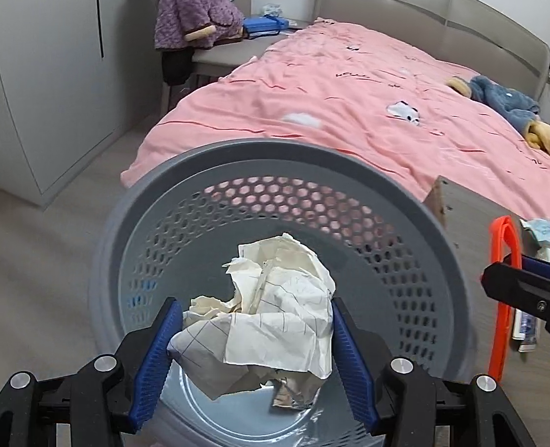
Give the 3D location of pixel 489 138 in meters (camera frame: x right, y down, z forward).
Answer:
(0.598, -0.241, 0.663)

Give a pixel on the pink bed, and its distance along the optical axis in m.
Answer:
(350, 97), 0.657 m

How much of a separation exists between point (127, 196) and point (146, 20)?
1480mm

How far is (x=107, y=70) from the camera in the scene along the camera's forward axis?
3.523ft

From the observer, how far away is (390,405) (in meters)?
0.063

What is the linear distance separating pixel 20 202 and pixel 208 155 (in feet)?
4.267

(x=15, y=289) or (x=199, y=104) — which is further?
(x=15, y=289)

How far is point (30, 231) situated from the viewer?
903 mm

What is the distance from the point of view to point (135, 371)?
0.225 feet

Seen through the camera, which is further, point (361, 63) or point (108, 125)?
point (108, 125)

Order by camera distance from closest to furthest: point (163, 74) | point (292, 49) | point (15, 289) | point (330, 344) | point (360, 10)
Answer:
point (330, 344)
point (15, 289)
point (292, 49)
point (163, 74)
point (360, 10)

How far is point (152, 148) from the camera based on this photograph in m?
0.524

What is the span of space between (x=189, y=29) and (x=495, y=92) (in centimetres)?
128.6

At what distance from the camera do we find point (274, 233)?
12.96 inches

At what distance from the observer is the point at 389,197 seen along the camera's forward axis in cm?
26.0

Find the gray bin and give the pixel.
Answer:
(133,245)

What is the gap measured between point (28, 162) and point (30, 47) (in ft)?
1.446

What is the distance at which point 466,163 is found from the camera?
52.9 centimetres

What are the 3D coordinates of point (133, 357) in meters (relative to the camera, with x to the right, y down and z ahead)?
(-0.040, 0.038, 0.074)
